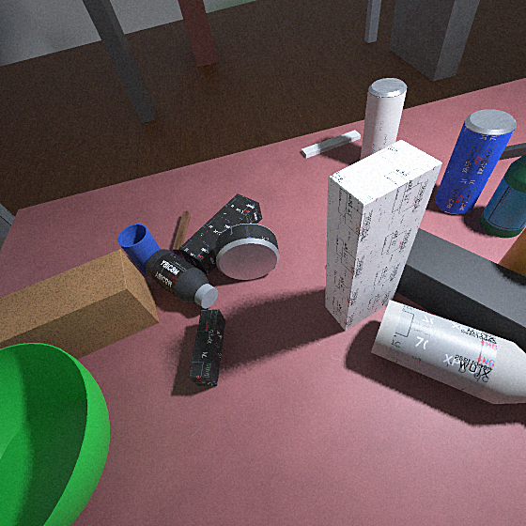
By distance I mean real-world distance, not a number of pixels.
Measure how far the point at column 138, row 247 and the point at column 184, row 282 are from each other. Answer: 8.6 cm
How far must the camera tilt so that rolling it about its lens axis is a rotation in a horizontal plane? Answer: 38 degrees
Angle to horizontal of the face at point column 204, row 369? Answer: 1 degree
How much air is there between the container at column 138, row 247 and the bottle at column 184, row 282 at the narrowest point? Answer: 0.7 cm
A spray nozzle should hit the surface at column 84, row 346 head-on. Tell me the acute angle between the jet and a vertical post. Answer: 90 degrees
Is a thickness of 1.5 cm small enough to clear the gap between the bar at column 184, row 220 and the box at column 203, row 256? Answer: Yes
